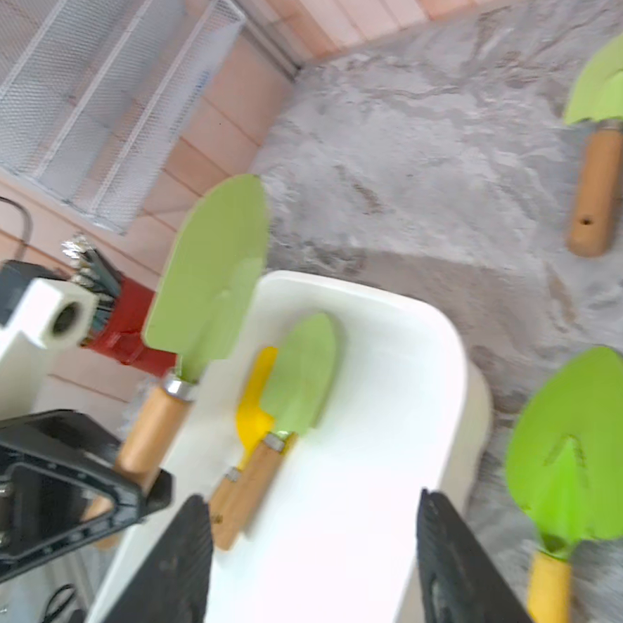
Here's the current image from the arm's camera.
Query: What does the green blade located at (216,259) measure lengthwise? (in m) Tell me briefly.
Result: I'd guess 0.095 metres.
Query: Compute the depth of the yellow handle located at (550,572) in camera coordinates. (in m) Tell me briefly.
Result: 0.227 metres.
